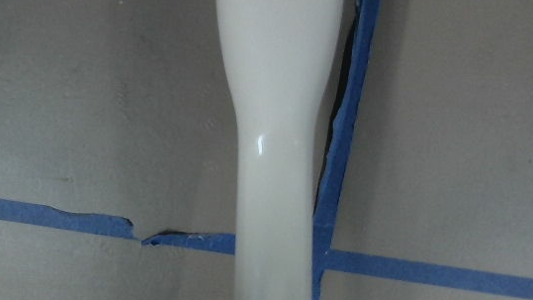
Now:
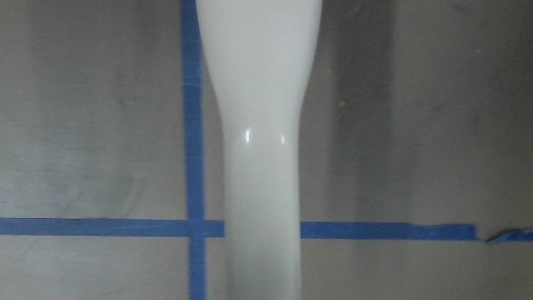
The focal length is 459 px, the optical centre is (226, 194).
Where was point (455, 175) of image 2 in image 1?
[102, 155]
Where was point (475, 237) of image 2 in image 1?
[130, 234]
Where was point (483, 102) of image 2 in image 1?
[129, 69]
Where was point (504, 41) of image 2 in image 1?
out of view
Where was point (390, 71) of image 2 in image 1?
[16, 15]
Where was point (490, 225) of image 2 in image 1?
[148, 223]
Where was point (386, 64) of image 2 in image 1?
[11, 6]
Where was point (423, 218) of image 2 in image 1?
[68, 203]
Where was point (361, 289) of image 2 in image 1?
[1, 279]
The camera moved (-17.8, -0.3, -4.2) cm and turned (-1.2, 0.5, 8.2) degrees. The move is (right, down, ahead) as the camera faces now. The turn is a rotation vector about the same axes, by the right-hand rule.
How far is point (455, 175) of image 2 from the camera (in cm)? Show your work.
In image 1: (102, 155)
Lens distortion: small
With the camera's turn undone = (102, 155) rotated by (1.2, -0.5, -8.2) degrees = (92, 164)
Disparity in x = 92 - 455 = -363 px
Pixels from centre = 92 - 226 = -134 px
Depth = (focal length * move right - pixels from centre * move ahead) / disparity = (459 * (-17.8) - (-134) * (-4.2)) / (-363) = (-8170.2 - 562.8) / (-363) = -8733 / (-363) = 24.1 cm
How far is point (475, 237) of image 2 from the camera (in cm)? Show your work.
In image 1: (130, 234)
Lens distortion: small
With the camera's turn undone = (130, 234) rotated by (1.2, -0.5, -8.2) degrees = (132, 238)
Disparity in x = 132 - 475 = -343 px
Pixels from centre = 132 - 226 = -94 px
Depth = (focal length * move right - pixels from centre * move ahead) / disparity = (459 * (-17.8) - (-94) * (-4.2)) / (-343) = (-8170.2 - 394.8) / (-343) = -8565 / (-343) = 25.0 cm
